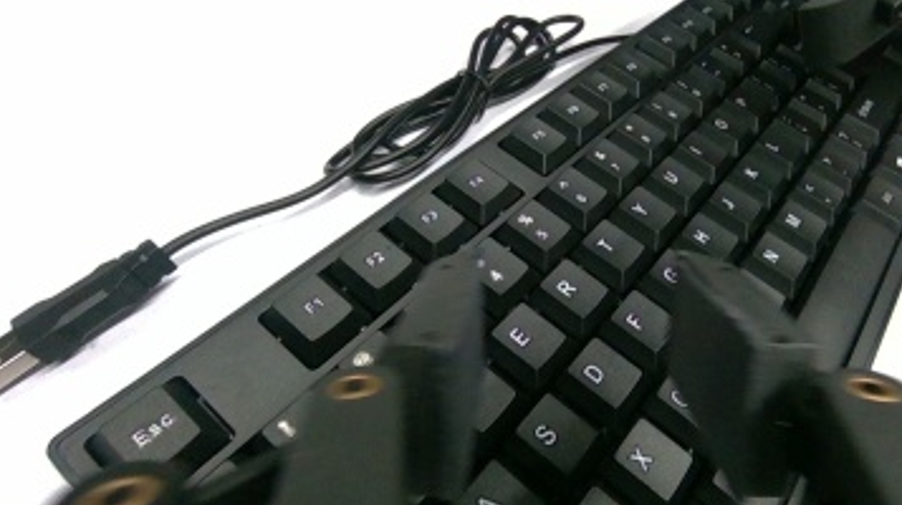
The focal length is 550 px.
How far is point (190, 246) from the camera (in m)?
0.156
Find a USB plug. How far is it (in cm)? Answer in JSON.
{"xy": [72, 316], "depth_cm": 12.8}
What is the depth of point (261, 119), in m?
0.191
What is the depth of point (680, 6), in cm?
24.5
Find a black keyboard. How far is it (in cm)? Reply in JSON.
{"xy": [751, 160], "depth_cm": 18.5}
